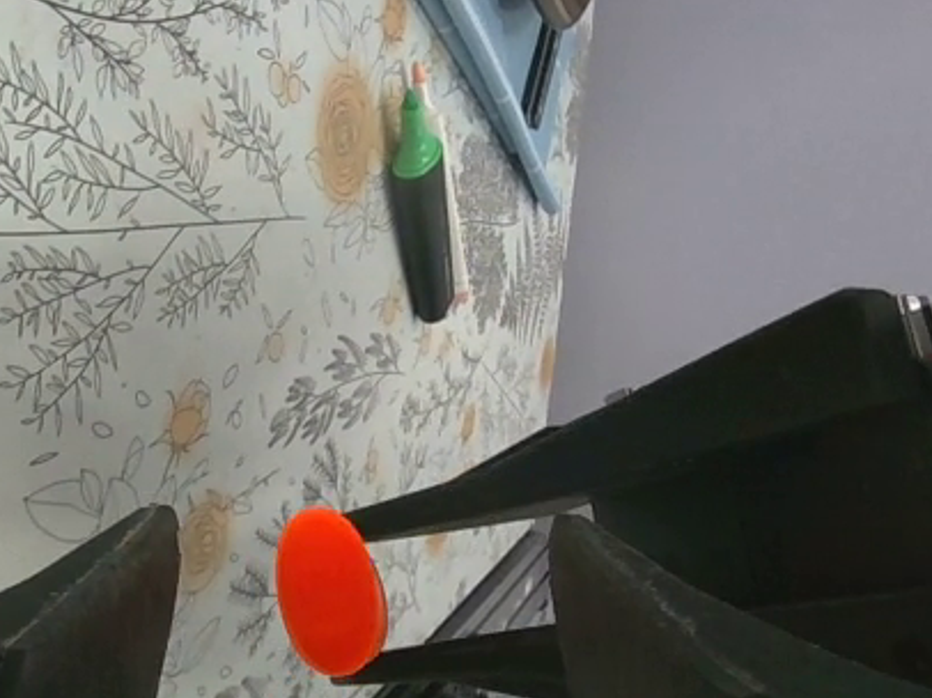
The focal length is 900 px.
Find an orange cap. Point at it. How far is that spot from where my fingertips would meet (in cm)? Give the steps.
Where the fingertips would meet: pixel (361, 535), depth ≈ 14.9 cm
Orange cap: pixel (329, 591), depth ≈ 16.0 cm
Ahead = object depth − fingertip depth = 16.0 − 14.9 = 1.1 cm
Right of the fingertips ≈ -0.6 cm
Down from the fingertips ≈ 1.1 cm
Total distance = √(ahead² + right² + down²) = √(1.1² + (-0.6)² + 1.1²) = 1.7 cm
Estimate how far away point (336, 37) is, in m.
0.280
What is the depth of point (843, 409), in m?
0.154
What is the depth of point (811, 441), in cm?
16.5
